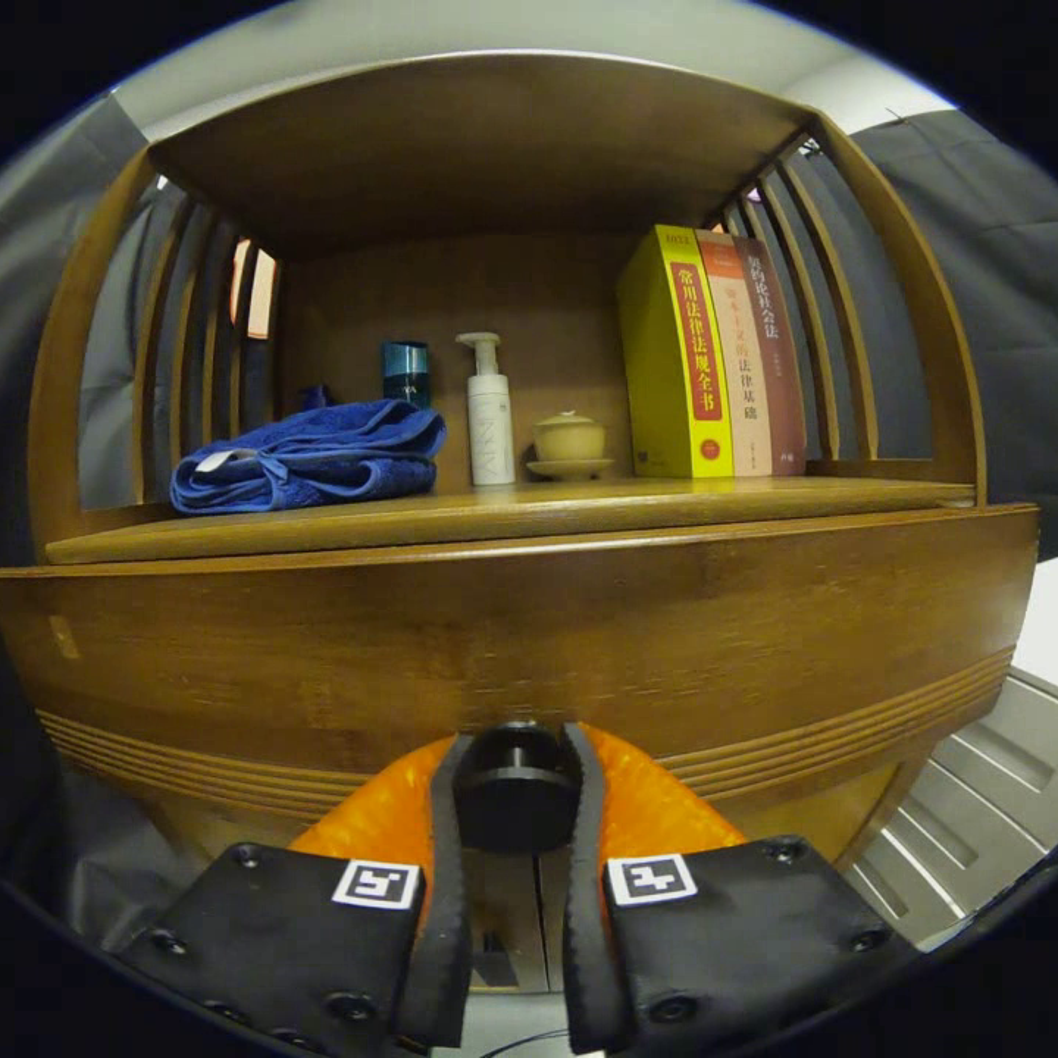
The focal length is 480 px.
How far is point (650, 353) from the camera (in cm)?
42.6
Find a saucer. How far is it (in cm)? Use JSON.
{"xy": [557, 468], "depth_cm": 43.6}
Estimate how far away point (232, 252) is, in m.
0.379
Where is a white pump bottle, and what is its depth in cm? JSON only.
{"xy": [491, 423], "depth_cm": 47.1}
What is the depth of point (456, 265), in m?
0.484
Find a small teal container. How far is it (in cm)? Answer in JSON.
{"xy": [407, 354], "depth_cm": 47.0}
